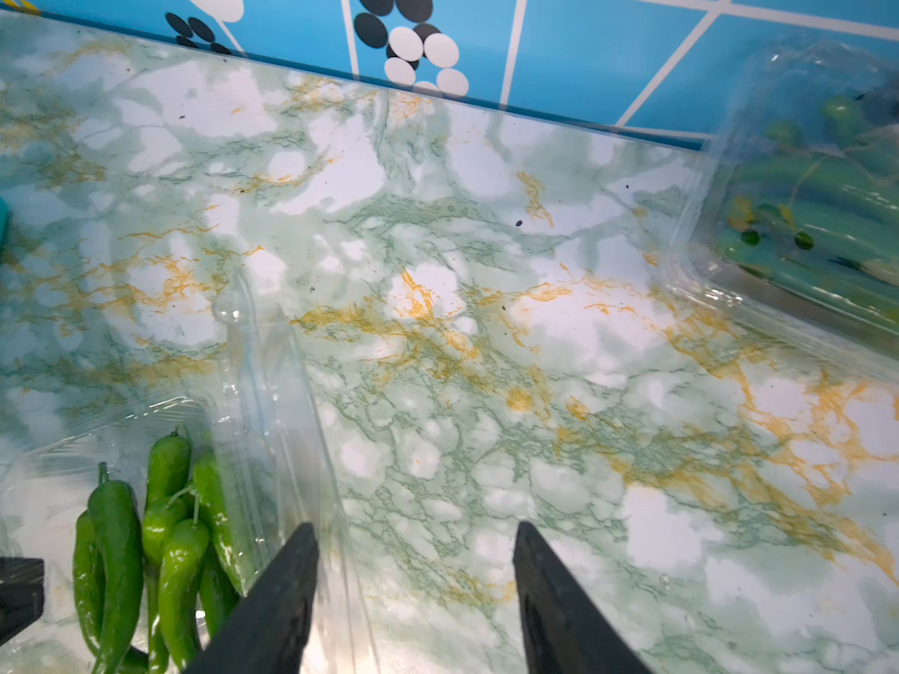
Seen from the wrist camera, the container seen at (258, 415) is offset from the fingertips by 9.7 cm to the left.
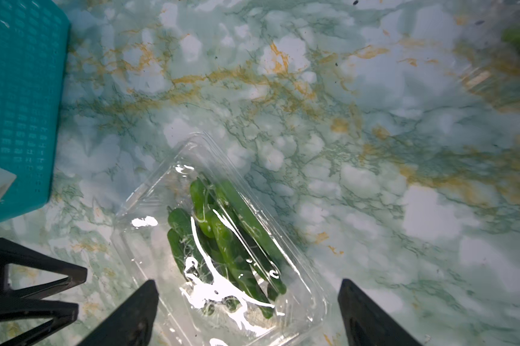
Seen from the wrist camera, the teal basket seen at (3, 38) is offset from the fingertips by 27.9 cm to the left.
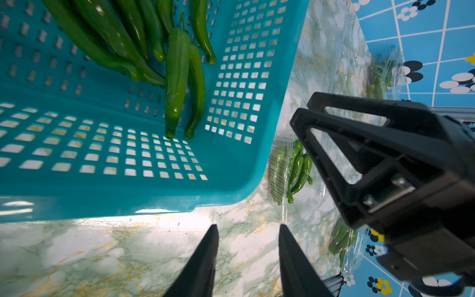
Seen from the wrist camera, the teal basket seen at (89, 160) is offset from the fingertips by 10.4 cm to the left.
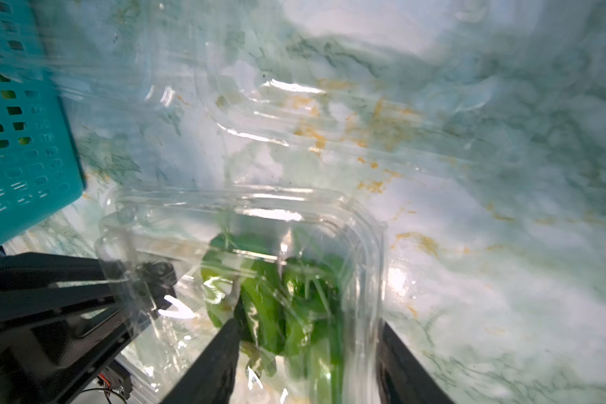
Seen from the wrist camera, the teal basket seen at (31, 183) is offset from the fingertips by 21.2 cm to the left.
